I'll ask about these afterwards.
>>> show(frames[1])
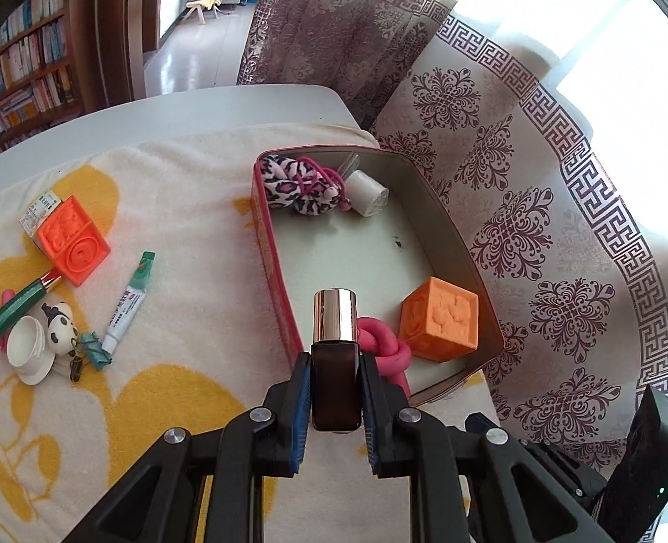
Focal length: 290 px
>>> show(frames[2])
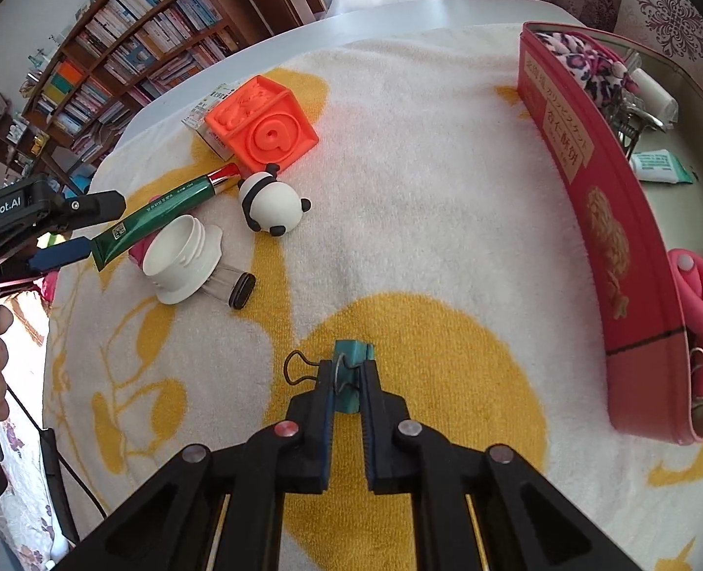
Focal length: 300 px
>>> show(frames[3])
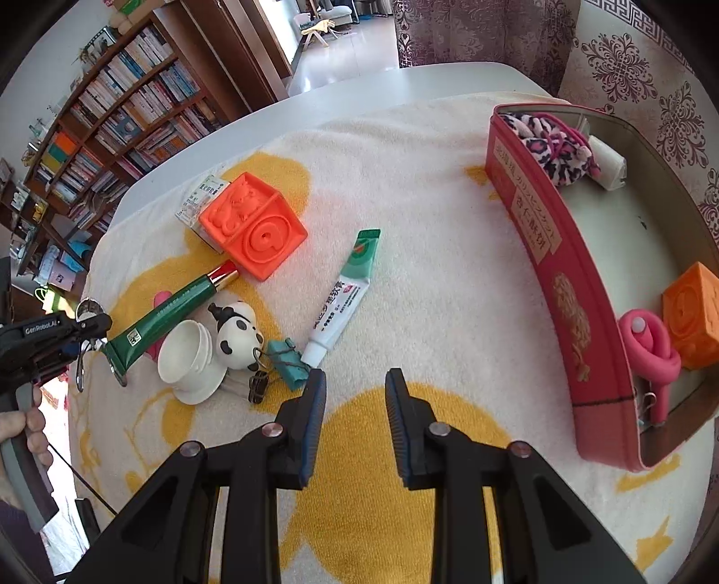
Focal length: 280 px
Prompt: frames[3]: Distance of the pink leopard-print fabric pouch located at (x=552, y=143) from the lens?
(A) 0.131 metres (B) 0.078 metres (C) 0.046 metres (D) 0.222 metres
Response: A

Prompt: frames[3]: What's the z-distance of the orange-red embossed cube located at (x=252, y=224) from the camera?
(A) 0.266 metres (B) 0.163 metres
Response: B

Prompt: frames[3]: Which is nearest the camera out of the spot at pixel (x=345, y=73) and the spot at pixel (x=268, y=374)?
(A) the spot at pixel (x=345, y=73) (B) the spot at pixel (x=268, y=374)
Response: B

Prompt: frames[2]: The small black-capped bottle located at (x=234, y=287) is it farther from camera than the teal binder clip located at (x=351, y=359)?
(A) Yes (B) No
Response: A

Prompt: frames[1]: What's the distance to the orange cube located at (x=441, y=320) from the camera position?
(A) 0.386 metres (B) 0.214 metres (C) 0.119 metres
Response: B

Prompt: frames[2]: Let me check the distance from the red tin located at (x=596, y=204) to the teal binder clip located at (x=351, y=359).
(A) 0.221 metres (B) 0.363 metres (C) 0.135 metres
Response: C

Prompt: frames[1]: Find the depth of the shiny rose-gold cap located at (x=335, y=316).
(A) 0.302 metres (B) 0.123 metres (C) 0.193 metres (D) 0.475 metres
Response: B

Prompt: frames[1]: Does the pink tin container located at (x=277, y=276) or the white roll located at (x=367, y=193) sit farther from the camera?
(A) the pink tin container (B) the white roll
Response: B

